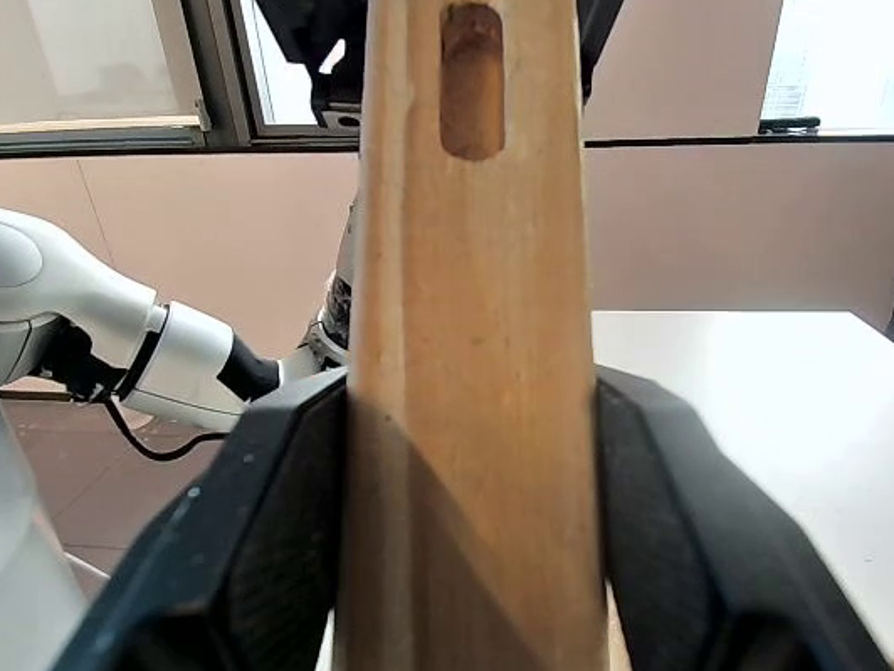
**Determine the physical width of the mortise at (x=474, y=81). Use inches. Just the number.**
0.5

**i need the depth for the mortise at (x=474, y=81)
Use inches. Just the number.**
3.8

